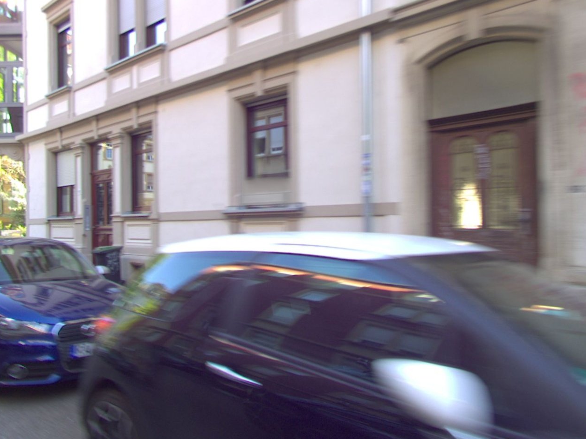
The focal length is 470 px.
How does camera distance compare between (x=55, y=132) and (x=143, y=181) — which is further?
(x=55, y=132)

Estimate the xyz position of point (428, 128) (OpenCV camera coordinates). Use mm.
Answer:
(1676, -1101, 5849)

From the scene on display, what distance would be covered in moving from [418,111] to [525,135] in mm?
1229

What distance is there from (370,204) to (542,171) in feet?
6.53

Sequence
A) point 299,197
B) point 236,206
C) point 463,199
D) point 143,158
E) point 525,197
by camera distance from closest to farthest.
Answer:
point 525,197 < point 463,199 < point 299,197 < point 236,206 < point 143,158

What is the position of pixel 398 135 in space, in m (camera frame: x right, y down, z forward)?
(1.34, -1.05, 6.03)

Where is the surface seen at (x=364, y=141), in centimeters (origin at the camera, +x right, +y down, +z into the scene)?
(97, -103, 638)

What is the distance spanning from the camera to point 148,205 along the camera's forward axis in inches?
396

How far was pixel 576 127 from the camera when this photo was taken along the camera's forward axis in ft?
15.9

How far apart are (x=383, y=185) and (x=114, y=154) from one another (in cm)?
676

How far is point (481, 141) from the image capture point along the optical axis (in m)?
5.58

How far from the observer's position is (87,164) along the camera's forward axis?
37.4ft

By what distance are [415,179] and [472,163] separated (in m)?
0.69

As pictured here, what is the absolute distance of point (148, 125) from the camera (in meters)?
9.50

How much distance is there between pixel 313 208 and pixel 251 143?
1940mm

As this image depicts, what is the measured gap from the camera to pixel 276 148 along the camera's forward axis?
27.6 feet

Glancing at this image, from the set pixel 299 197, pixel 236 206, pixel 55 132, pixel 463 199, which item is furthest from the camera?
pixel 55 132

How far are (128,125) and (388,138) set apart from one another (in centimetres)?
620

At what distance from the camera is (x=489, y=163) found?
5.54m

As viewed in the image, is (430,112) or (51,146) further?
(51,146)

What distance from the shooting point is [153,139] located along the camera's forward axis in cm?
986

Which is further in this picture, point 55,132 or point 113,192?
point 55,132

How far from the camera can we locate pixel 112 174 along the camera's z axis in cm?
1198
